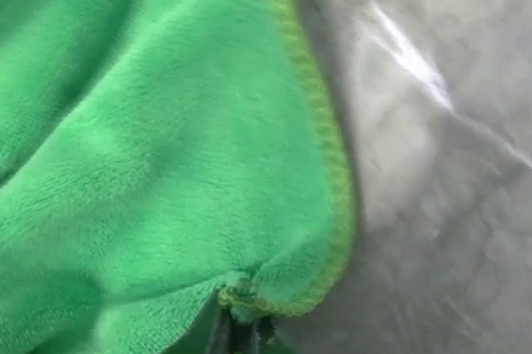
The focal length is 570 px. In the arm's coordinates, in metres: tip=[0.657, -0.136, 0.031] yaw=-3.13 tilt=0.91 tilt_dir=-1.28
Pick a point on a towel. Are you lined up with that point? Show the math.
Towel: at (73, 134)
Where the gripper would land if it went straight down: (254, 302)
Error right in the picture ≈ -0.042 m
Error up in the picture ≈ 0.044 m
Picture right, in the arm's axes = (cos(yaw), sin(yaw)) = (cos(-3.13), sin(-3.13)) = (-1.000, -0.012)
Picture up, in the arm's axes = (-sin(yaw), cos(yaw)) = (0.012, -1.000)
Move = error right × picture right + error up × picture up = -0.042 × (-1.000, -0.012) + 0.044 × (0.012, -1.000) = (0.043, -0.043) m
Target = tip + move = (0.657, -0.136) + (0.043, -0.043) = (0.700, -0.179) m
Distance to move = √(0.043² + (-0.043)²) = 0.061 m
Lined up (within 0.02 m)? 0.061 ≥ 0.02, so no
